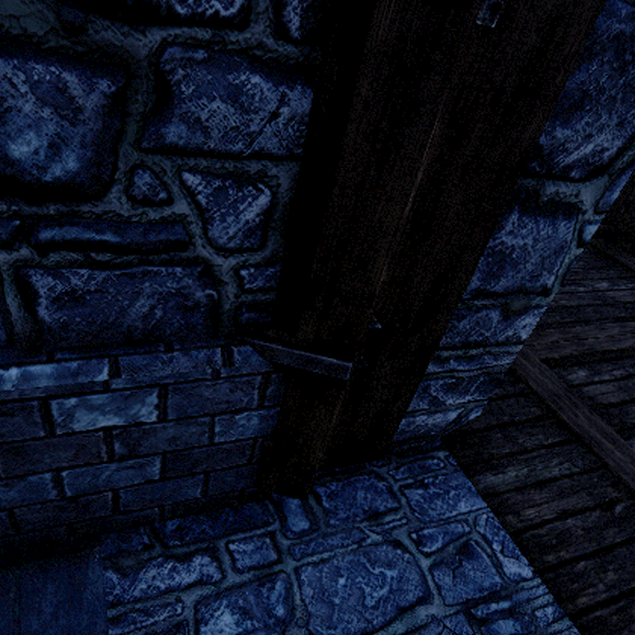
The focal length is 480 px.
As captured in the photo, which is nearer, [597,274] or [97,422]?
[97,422]

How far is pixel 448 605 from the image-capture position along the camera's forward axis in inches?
82.8

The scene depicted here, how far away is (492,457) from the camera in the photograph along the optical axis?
3011 millimetres

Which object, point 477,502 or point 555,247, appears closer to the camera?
point 555,247

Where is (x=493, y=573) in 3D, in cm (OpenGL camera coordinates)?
(86, -126, -229)

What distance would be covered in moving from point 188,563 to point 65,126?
1.74m

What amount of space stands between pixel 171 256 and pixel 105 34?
22.4 inches

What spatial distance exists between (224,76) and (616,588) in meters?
2.89

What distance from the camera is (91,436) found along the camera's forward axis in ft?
5.39

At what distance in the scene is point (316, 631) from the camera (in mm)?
1879

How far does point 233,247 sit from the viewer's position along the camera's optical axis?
155 cm

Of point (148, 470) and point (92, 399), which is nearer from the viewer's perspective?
point (92, 399)

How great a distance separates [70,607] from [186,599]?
1.48ft

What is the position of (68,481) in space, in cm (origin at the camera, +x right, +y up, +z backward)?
(-95, -63, -173)

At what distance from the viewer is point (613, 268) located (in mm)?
6008

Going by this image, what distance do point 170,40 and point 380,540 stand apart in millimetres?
2168

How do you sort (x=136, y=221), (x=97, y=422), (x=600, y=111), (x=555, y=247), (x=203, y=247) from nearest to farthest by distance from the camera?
(x=136, y=221)
(x=203, y=247)
(x=97, y=422)
(x=600, y=111)
(x=555, y=247)

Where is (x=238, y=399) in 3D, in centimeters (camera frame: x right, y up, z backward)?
(-31, -32, -183)

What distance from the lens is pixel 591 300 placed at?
518 centimetres

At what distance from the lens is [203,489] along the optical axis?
2086 millimetres

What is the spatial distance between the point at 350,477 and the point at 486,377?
0.90m

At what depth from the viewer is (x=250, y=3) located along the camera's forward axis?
47.3 inches

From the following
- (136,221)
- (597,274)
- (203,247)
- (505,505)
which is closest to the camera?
(136,221)
